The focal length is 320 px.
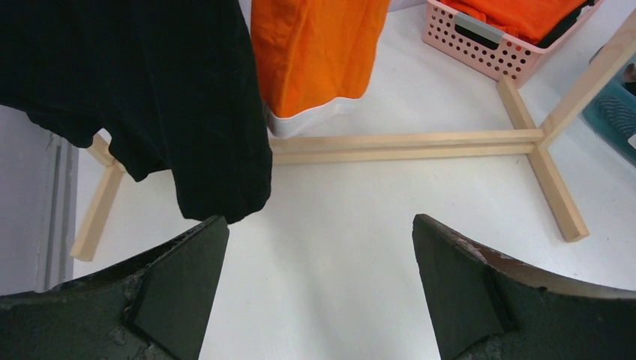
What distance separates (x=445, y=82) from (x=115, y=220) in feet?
1.761

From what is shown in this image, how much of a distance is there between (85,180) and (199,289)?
45.8 cm

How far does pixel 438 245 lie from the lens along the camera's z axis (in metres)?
0.115

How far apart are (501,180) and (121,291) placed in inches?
18.36

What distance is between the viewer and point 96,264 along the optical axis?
1.291 feet

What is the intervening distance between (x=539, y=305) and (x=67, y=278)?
0.517m

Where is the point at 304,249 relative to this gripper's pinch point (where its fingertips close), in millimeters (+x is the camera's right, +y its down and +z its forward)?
(-20, 65, 248)

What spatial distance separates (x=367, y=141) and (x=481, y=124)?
0.188 meters

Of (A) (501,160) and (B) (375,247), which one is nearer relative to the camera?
(B) (375,247)

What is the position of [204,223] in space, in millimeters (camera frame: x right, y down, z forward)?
(-47, 17, 127)

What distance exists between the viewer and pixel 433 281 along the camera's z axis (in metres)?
0.122

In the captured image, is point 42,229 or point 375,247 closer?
point 375,247

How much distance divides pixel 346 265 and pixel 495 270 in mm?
313

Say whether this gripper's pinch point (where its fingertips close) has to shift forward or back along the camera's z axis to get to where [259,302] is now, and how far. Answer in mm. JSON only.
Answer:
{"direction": "forward", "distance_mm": 217}

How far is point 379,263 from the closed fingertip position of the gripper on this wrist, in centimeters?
25.8

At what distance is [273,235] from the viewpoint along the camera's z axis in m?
0.408

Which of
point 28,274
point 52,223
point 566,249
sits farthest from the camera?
point 52,223

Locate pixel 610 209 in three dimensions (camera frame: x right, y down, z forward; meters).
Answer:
(0.368, 0.037, 0.410)

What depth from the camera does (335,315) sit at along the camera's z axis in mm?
357

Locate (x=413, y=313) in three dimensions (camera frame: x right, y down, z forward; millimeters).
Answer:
(100, 146, 355)

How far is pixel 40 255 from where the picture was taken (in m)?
0.442

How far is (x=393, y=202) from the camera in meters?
0.426

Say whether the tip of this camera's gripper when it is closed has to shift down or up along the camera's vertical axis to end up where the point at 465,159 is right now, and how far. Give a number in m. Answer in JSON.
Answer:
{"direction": "up", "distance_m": 0.049}

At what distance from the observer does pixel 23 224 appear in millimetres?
440

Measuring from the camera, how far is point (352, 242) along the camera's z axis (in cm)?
39.9

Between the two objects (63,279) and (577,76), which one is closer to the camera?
(63,279)

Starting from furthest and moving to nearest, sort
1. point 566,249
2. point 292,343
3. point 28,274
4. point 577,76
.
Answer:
1. point 577,76
2. point 28,274
3. point 566,249
4. point 292,343
